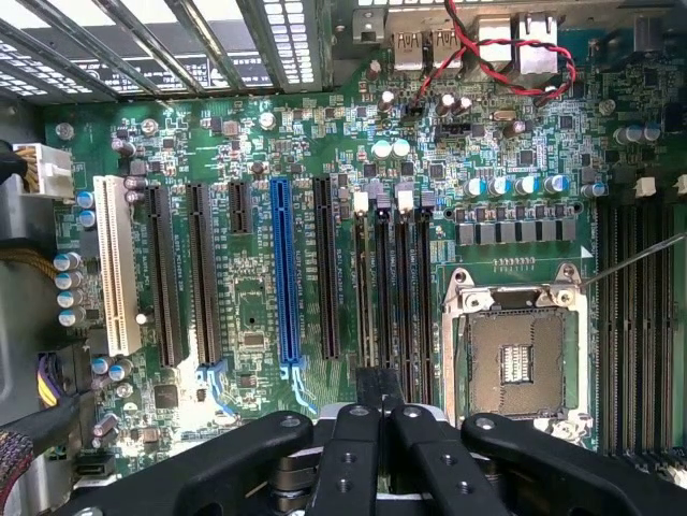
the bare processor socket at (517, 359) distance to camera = 22.0 cm
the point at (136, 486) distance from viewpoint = 7.7 cm
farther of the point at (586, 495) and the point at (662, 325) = The point at (662, 325)
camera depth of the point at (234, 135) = 21.1 cm
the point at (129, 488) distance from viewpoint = 7.6 cm
